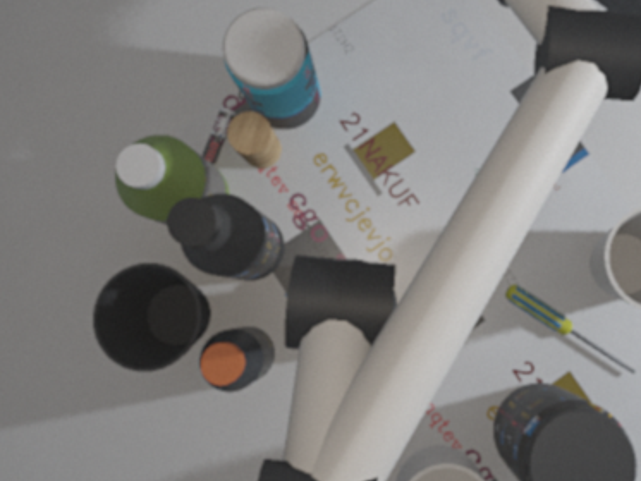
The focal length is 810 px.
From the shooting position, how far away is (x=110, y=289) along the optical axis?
65.0 cm

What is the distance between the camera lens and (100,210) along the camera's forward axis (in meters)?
0.75

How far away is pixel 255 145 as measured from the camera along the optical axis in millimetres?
664

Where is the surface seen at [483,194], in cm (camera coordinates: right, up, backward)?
(10.0, 2.8, -49.2)

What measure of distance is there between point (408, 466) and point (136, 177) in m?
0.32

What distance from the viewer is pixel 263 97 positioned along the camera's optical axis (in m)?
0.61

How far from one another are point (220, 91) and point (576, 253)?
35.4cm

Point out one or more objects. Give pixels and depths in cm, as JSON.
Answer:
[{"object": "bottle", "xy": [236, 358], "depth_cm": 60.8}]

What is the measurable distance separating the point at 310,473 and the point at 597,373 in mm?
347

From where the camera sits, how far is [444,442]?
0.71 m

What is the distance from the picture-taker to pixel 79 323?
74.1 cm

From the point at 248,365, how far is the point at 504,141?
0.856 ft

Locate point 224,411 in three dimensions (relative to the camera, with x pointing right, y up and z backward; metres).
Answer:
(-0.082, -0.147, -0.726)

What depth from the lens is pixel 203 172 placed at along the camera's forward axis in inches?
24.86

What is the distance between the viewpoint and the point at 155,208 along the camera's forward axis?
0.61 metres
